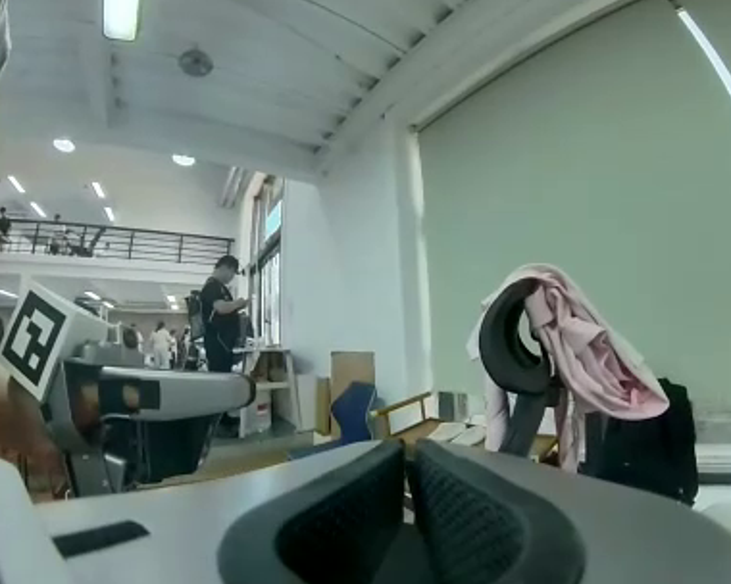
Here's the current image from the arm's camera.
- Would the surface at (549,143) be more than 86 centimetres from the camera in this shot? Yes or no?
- yes
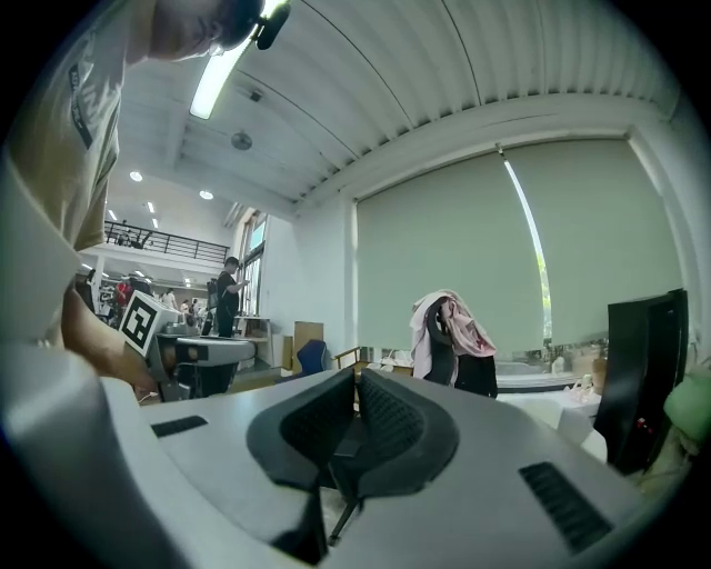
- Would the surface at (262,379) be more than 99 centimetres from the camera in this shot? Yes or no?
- yes
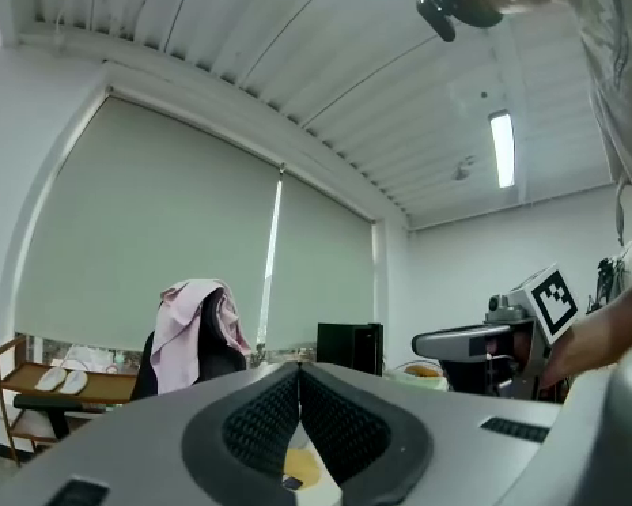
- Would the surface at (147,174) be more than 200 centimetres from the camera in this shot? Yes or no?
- no
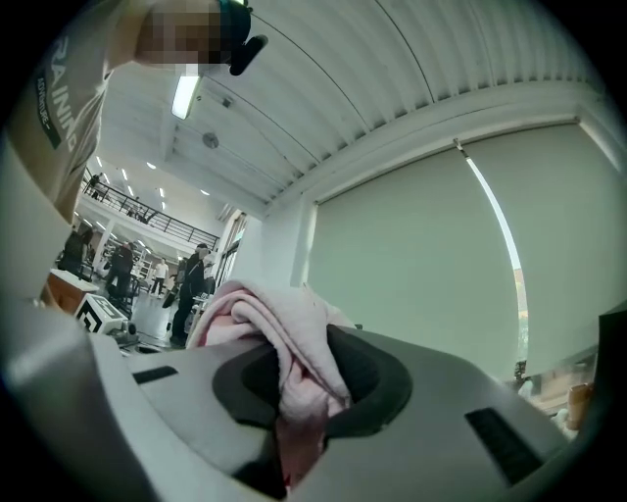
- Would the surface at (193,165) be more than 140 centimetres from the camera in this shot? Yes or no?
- yes
